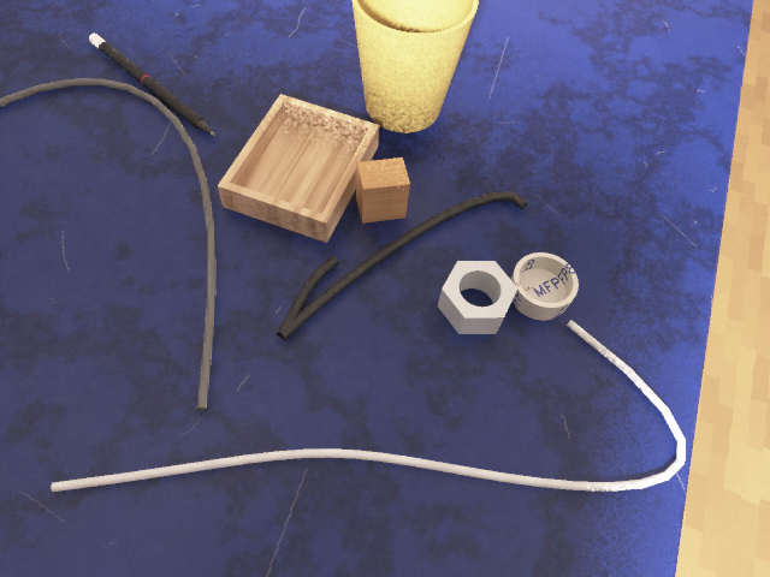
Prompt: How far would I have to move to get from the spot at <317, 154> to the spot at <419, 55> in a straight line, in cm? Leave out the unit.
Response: 10

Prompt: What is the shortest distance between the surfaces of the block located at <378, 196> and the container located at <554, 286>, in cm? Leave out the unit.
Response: 8

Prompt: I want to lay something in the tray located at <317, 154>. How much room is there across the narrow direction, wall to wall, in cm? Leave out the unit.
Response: 6

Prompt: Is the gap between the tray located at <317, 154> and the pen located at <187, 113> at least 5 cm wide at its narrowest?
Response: no

